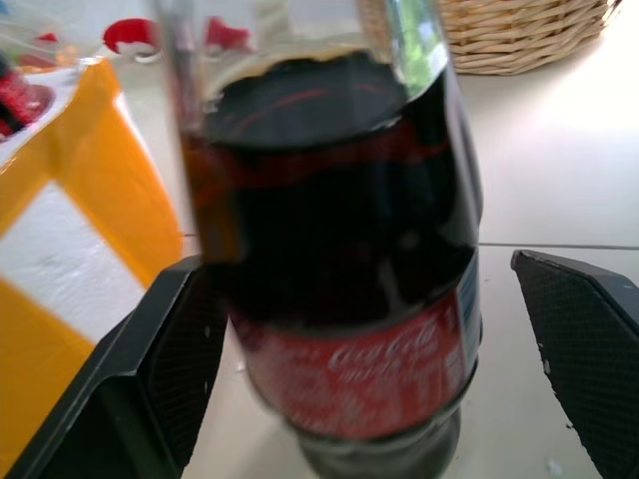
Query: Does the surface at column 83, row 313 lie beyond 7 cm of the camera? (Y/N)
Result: Y
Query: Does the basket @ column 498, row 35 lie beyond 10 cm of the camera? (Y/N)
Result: Y
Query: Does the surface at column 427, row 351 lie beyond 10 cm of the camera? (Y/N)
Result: N
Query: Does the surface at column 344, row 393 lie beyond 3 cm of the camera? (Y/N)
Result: Y
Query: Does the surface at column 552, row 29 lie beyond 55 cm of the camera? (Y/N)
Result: N
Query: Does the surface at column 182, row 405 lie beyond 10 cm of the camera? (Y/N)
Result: N
